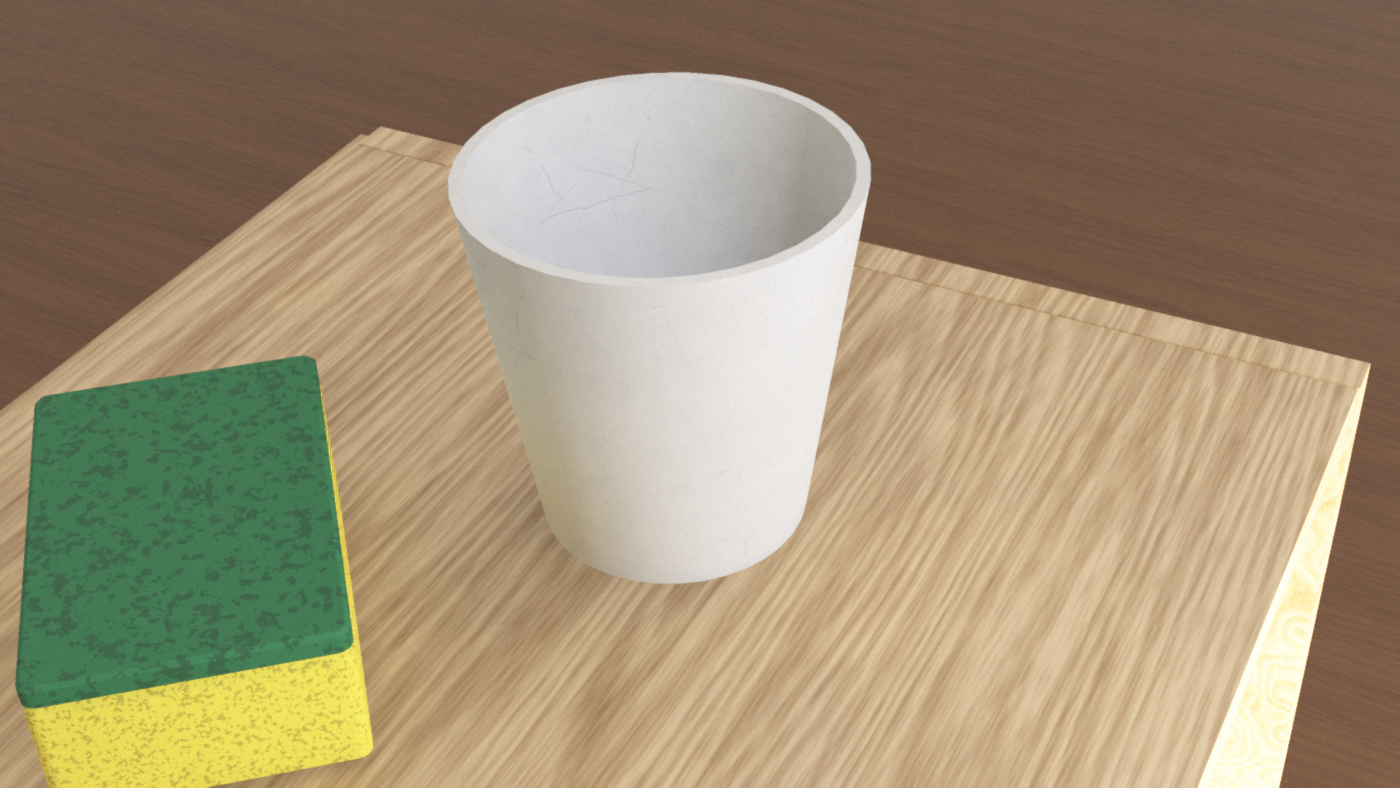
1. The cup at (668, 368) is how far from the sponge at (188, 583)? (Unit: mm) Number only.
107
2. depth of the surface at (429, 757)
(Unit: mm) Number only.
402
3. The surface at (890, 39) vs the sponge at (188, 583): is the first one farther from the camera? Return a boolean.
true
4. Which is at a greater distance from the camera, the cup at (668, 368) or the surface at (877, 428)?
surface at (877, 428)
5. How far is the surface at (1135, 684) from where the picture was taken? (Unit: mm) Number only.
413
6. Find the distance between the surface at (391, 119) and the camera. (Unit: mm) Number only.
1973
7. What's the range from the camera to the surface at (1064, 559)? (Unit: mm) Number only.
446
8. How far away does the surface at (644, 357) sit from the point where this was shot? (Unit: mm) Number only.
392
